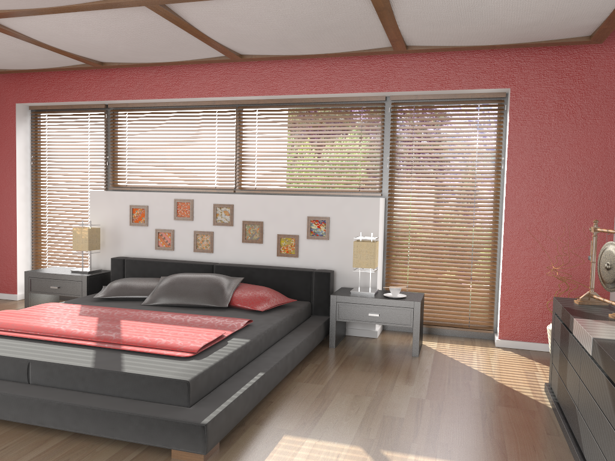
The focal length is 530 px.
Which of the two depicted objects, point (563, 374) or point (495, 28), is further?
point (495, 28)

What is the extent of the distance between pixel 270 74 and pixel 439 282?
2.41m

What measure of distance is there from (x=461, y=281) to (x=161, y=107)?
3364mm

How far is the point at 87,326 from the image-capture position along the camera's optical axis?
10.7ft

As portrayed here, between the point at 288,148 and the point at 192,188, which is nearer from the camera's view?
the point at 288,148

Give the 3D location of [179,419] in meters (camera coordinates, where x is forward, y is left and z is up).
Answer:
(2.36, 0.57, -0.84)

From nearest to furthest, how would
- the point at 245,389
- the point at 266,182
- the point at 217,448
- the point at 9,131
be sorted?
the point at 217,448
the point at 245,389
the point at 266,182
the point at 9,131

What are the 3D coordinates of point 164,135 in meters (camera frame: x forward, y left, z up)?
(5.42, 1.46, 0.96)

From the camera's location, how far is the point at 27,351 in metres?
2.90

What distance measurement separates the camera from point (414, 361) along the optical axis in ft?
12.9

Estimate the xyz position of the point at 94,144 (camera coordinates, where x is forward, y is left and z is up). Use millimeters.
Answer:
(5596, 2237, 905)

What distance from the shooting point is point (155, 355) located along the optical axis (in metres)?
2.88

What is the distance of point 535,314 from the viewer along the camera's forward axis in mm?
4297

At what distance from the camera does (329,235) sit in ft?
15.2

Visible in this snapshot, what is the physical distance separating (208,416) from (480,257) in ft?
9.74

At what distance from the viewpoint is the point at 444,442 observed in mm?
2614

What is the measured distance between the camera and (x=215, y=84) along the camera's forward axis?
497 centimetres

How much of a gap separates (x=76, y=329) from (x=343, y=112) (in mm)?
2901

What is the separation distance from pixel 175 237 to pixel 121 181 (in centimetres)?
101

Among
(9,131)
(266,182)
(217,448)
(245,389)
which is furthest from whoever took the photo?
(9,131)

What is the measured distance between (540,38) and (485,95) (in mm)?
715

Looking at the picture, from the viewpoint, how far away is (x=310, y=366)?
3745 millimetres

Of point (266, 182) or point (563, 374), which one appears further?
point (266, 182)
